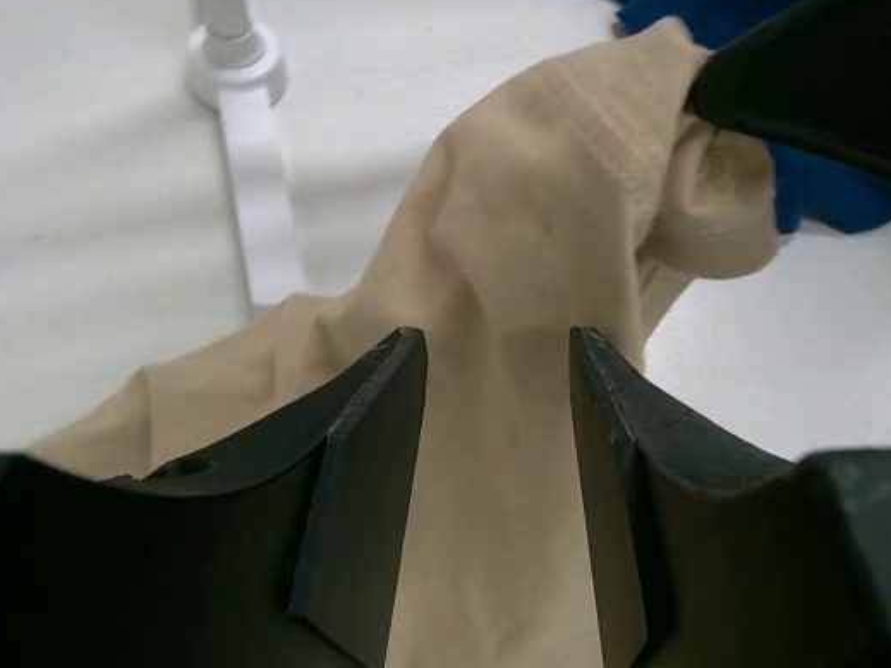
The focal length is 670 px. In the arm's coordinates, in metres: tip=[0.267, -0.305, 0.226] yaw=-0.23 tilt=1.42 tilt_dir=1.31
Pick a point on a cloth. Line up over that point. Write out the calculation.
Cloth: pixel (539, 225)
Going straight down, the gripper lands at: (436, 512)
Gap right in the image ~ 0.009 m
Gap up in the image ~ 0.020 m
Image right, in the arm's axes = (cos(yaw), sin(yaw)) = (cos(-0.23), sin(-0.23)) = (0.974, -0.228)
Image up, in the arm's axes = (-sin(yaw), cos(yaw)) = (0.228, 0.974)
Move = gap right * image right + gap up * image up = 0.009 * (0.974, -0.228) + 0.020 * (0.228, 0.974) = (0.013, 0.017) m
Target = tip + move = (0.267, -0.305) + (0.013, 0.017) = (0.280, -0.288) m
Length of the move = sqrt(0.013**2 + 0.017**2) = 0.021 m
Lined up to begin with (within 0.02 m)? 0.021 >= 0.02, so no
